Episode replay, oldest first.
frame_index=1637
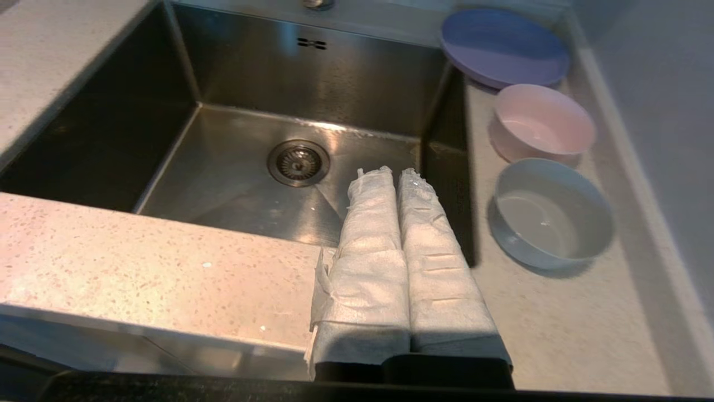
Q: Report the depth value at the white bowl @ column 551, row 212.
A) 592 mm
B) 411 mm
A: B
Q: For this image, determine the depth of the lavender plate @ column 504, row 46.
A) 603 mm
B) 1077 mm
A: A
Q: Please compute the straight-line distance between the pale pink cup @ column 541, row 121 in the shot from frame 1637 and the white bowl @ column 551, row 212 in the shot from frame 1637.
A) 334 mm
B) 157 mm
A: B
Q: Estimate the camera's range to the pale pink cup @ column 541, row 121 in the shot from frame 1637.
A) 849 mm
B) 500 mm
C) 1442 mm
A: B
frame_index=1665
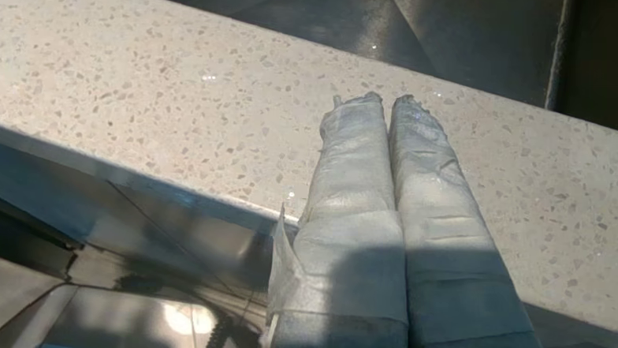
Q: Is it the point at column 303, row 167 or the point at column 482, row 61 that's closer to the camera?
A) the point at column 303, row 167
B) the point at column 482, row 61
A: A
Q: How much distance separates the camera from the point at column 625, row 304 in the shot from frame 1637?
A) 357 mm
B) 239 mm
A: A
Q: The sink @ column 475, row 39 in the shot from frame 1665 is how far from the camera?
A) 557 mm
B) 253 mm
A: A
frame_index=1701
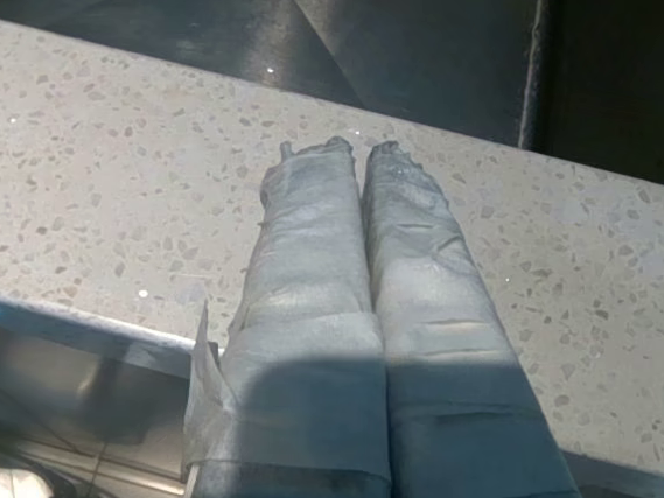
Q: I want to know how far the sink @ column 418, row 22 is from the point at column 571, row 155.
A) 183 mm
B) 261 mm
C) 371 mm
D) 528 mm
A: A
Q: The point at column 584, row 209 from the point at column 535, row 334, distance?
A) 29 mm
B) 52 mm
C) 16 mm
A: B
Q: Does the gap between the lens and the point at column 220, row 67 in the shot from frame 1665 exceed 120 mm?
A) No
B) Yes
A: B
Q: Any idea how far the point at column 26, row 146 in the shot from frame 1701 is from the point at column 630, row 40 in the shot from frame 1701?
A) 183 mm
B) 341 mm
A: B
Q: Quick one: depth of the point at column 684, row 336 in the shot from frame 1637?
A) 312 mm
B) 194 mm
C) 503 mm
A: A
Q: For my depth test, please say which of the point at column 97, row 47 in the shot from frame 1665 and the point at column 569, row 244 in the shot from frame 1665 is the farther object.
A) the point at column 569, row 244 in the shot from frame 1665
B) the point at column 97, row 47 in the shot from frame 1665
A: B
